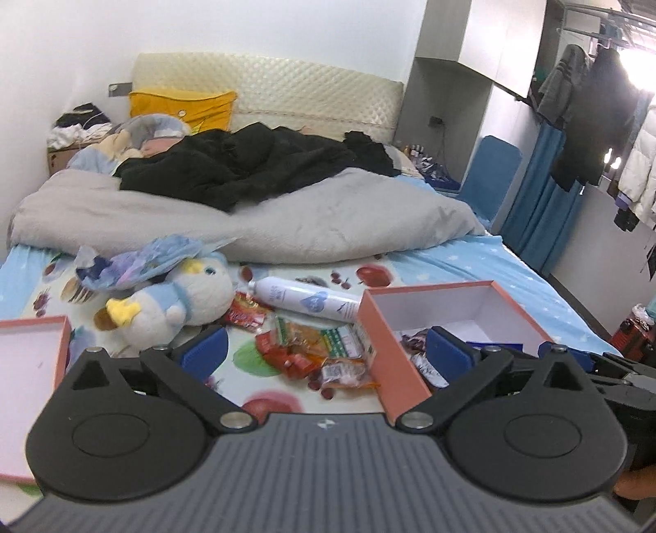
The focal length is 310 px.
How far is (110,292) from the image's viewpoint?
0.420 m

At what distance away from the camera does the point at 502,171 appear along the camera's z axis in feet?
5.536

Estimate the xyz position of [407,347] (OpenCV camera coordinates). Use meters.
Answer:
(0.154, 0.176, 0.565)

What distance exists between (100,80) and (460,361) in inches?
90.29

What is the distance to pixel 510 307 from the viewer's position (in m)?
0.574

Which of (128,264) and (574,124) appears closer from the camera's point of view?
(128,264)

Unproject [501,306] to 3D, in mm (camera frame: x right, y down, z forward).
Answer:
(386, 110, 598)

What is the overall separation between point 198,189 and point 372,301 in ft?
1.784

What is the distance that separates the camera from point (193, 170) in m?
0.741

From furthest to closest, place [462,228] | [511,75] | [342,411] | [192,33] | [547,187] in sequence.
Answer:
1. [547,187]
2. [511,75]
3. [192,33]
4. [462,228]
5. [342,411]

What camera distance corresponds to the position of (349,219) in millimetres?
818

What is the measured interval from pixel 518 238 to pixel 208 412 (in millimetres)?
2844

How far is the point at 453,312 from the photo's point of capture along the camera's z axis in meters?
0.640

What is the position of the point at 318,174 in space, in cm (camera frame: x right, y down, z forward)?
(-2.9, -26.4, 95.4)

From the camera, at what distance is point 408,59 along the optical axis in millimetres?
1854

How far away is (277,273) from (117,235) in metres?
0.383

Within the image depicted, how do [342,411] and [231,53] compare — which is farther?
[231,53]

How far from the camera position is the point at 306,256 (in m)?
0.712

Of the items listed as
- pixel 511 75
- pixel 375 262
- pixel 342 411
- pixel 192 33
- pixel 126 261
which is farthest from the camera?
pixel 511 75

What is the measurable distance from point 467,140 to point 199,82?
1.832 meters

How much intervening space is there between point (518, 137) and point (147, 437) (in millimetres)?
2597

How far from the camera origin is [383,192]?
3.218 ft

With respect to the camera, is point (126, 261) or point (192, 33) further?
point (192, 33)
